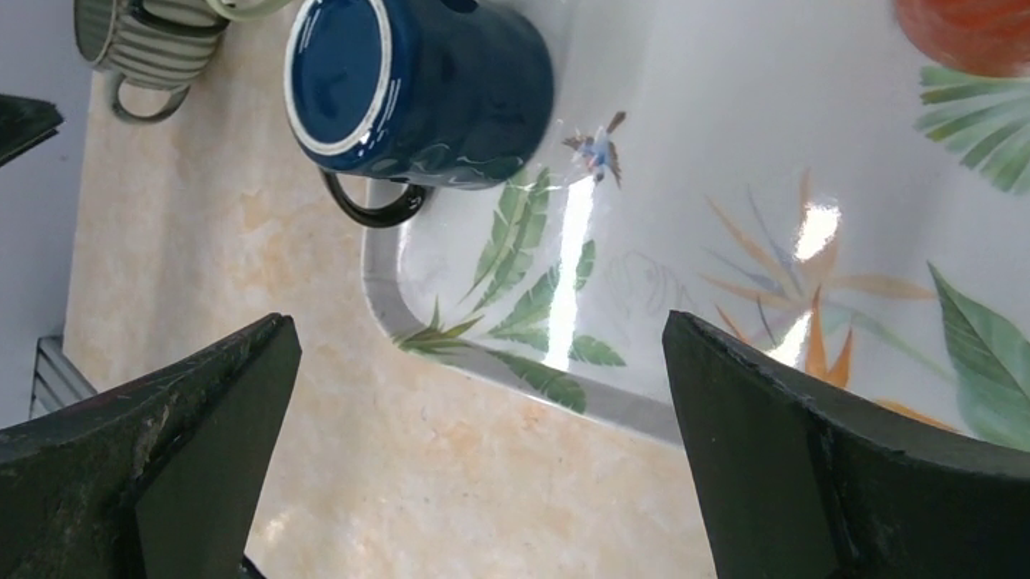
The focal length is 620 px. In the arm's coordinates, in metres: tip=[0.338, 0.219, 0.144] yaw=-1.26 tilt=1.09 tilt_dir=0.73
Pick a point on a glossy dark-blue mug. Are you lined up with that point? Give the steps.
Glossy dark-blue mug: at (417, 63)
Going straight down, the gripper lands at: (673, 310)
Error right in the picture ≈ -0.060 m
Error up in the picture ≈ 0.088 m
Picture right, in the arm's axes = (cos(yaw), sin(yaw)) = (cos(-1.26), sin(-1.26)) = (0.306, -0.952)
Picture up, in the arm's axes = (-sin(yaw), cos(yaw)) = (0.952, 0.306)
Move = error right · picture right + error up · picture up = -0.060 · (0.306, -0.952) + 0.088 · (0.952, 0.306) = (0.065, 0.084) m
New position = tip + move = (0.338, 0.219) + (0.065, 0.084) = (0.403, 0.303) m
Length of the move = √(0.065² + 0.084²) = 0.106 m
Lined up (within 0.02 m)? 0.106 ≥ 0.02, so no
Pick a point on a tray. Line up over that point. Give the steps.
Tray: at (788, 184)
Going straight down, the gripper lands at: (673, 310)
Error right in the picture ≈ 0.044 m
Error up in the picture ≈ 0.047 m
Picture right, in the arm's axes = (cos(yaw), sin(yaw)) = (cos(-1.26), sin(-1.26)) = (0.306, -0.952)
Picture up, in the arm's axes = (-sin(yaw), cos(yaw)) = (0.952, 0.306)
Move = error right · picture right + error up · picture up = 0.044 · (0.306, -0.952) + 0.047 · (0.952, 0.306) = (0.058, -0.028) m
New position = tip + move = (0.338, 0.219) + (0.058, -0.028) = (0.396, 0.191) m
Length of the move = √(0.058² + (-0.028)²) = 0.064 m
Lined up before the move (within 0.02 m)? 0.064 ≥ 0.02, so no
